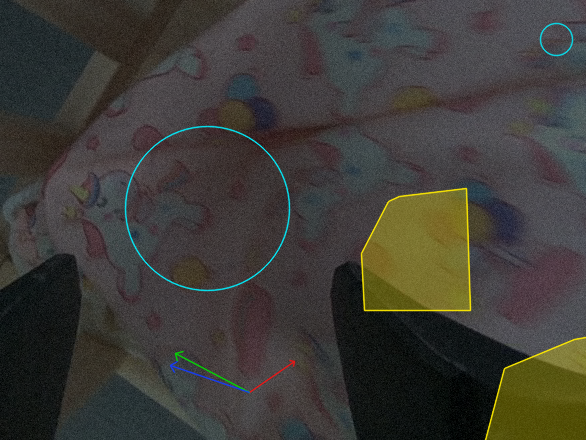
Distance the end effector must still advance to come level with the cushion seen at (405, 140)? 7.3 centimetres
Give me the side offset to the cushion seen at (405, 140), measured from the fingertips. Right 7.4 centimetres
